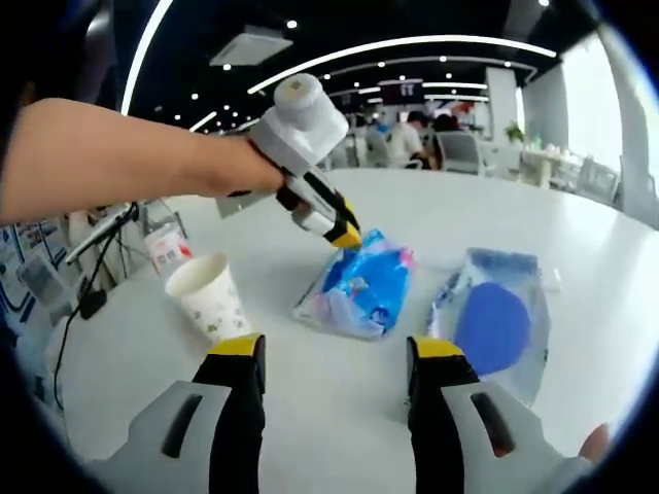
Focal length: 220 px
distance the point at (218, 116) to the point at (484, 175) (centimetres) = 584.9
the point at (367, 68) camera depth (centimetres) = 397.1
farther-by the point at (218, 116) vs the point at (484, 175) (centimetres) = 284.2
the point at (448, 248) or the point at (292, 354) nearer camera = point at (292, 354)
